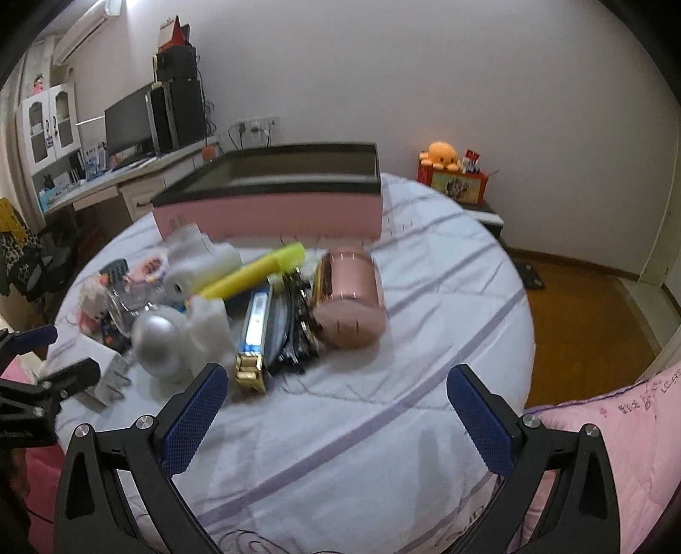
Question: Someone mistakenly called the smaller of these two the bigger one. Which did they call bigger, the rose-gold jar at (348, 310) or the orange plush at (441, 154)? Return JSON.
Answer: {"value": "the rose-gold jar"}

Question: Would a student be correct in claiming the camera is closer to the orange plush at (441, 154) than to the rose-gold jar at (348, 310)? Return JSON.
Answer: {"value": "no"}

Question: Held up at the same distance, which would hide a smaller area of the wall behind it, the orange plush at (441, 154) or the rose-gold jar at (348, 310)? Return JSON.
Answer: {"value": "the rose-gold jar"}

